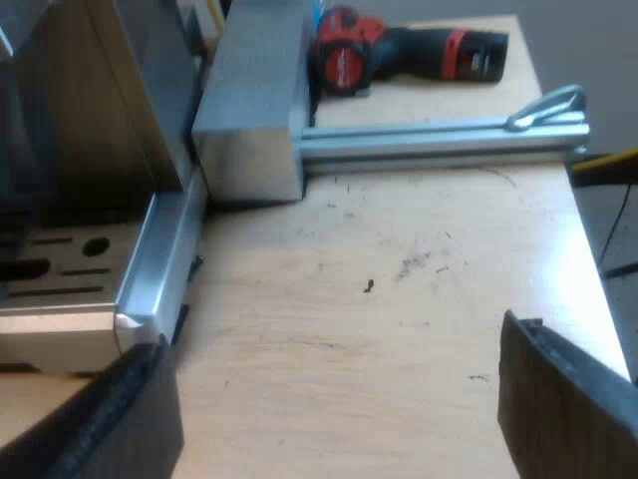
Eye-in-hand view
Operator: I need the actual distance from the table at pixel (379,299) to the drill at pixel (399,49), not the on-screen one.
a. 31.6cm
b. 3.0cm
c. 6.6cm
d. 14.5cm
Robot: a.
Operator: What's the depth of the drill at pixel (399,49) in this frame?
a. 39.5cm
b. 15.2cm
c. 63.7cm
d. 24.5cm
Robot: c.
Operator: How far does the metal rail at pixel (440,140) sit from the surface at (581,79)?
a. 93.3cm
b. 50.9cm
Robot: a.
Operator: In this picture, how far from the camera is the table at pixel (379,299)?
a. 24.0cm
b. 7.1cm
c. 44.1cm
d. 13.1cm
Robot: c.
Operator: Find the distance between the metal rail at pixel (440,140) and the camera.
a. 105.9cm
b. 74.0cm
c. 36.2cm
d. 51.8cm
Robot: d.
